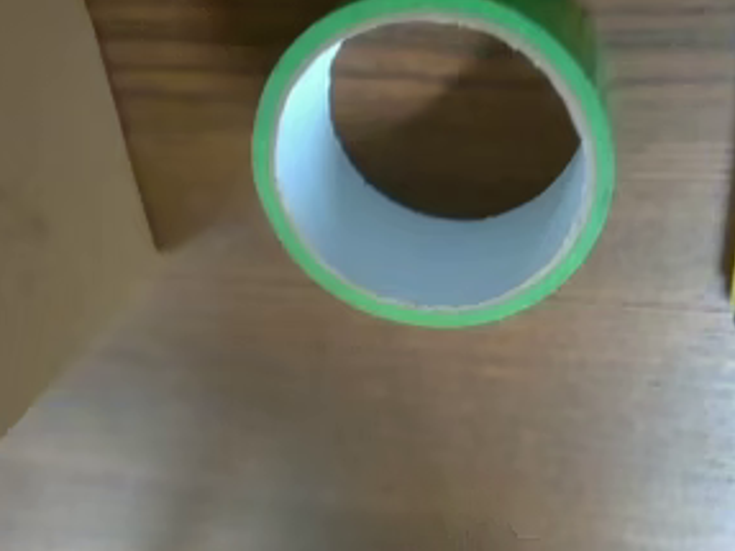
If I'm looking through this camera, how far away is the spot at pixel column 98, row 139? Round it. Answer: about 26 cm
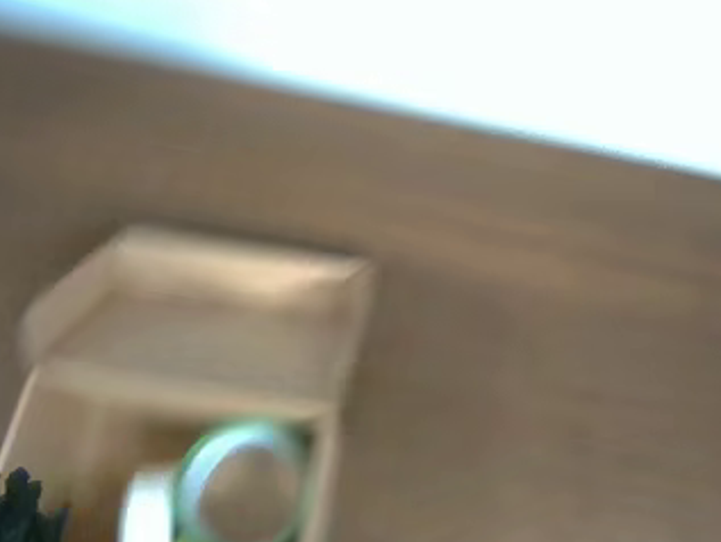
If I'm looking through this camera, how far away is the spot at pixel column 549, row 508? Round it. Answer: about 53 cm
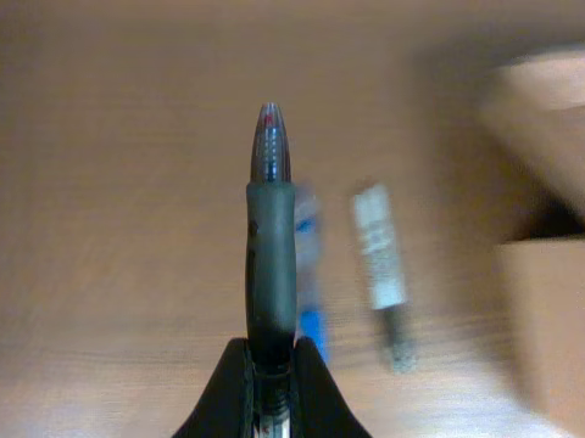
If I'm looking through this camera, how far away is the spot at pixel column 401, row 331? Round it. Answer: about 29 cm
